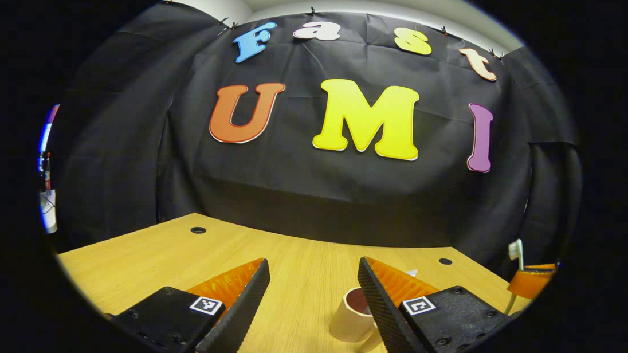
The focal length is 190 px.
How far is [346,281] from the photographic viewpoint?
0.338 metres

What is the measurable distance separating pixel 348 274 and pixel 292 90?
70.1 centimetres

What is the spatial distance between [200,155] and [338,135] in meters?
0.528

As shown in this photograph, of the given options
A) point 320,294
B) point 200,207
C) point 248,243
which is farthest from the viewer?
point 200,207

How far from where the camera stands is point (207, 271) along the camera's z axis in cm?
28.0

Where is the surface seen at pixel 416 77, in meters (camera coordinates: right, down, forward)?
(0.406, -0.461, 0.554)

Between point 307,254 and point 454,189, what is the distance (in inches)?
21.99

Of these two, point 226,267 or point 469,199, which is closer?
point 226,267

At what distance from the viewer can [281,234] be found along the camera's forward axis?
570 millimetres

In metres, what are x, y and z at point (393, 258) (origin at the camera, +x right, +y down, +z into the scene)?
(0.234, 0.272, 0.453)

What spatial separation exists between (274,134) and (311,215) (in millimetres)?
334

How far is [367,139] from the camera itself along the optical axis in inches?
22.22

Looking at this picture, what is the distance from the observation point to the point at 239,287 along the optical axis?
0.088m

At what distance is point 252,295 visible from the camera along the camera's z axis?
8.9 centimetres

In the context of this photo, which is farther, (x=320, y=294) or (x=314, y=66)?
(x=314, y=66)

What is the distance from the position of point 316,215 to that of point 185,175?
56.0 cm

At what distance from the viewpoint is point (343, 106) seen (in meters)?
0.585

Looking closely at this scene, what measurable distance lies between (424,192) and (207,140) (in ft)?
2.693

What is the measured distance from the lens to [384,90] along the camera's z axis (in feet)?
1.862

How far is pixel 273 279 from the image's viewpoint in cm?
31.4

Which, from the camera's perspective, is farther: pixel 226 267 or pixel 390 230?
pixel 390 230

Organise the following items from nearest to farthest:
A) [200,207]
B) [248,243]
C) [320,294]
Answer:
[320,294]
[248,243]
[200,207]

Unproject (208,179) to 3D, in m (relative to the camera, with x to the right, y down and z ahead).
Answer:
(-0.399, 0.009, 0.611)
